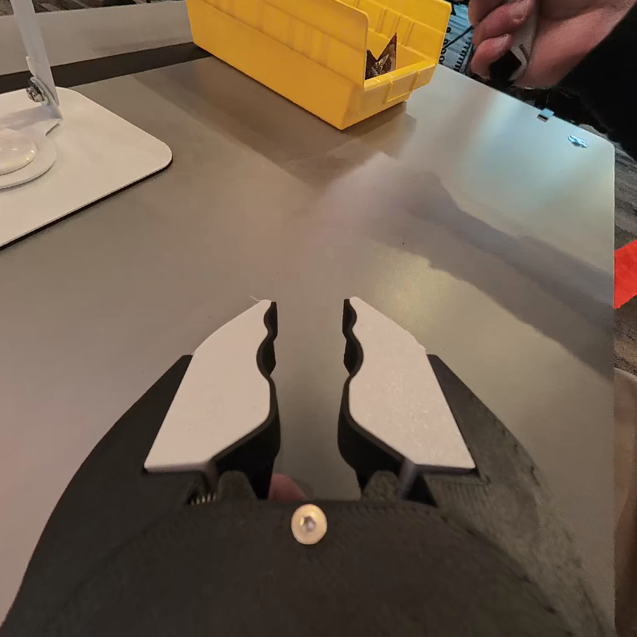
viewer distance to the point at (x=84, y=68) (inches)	12.7
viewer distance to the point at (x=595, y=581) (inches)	6.0
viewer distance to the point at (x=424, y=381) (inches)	3.3
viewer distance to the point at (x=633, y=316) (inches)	56.3
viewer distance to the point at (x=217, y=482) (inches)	2.4
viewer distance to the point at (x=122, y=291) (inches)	7.3
